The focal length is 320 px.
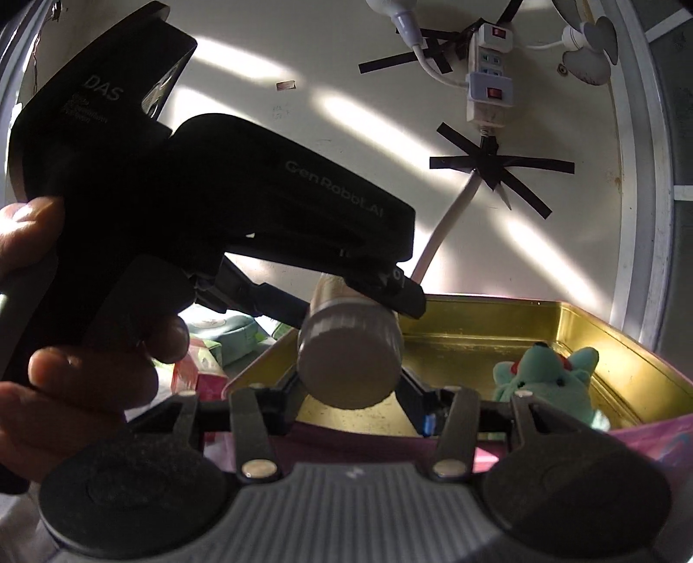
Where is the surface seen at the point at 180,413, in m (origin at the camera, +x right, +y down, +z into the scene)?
(-0.047, 0.031, 0.074)

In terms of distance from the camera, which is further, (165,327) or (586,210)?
(586,210)

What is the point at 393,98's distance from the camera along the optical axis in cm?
40.3

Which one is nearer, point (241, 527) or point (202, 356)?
point (241, 527)

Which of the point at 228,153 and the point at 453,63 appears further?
the point at 453,63

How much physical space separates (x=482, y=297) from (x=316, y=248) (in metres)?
0.341

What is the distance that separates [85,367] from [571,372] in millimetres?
268

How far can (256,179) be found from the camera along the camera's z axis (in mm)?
78

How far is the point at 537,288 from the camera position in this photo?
0.437 metres

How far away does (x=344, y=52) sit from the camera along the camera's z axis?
39.1cm

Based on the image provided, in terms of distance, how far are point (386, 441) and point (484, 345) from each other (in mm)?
321

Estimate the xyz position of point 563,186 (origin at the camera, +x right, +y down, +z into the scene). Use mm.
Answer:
(316, -170, 392)

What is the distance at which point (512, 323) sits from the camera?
0.391 m

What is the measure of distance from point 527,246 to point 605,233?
153mm

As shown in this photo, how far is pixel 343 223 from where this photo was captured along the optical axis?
0.090m

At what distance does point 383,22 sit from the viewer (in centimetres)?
36.7

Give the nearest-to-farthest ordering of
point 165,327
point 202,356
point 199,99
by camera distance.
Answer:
point 165,327
point 202,356
point 199,99

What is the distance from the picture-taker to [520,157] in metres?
0.389

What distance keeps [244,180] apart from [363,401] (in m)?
0.083

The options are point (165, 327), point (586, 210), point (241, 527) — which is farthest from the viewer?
point (586, 210)

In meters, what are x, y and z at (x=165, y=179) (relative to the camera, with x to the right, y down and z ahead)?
(-0.054, -0.033, 0.075)

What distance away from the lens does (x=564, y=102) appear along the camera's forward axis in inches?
13.98

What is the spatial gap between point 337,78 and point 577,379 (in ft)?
1.586
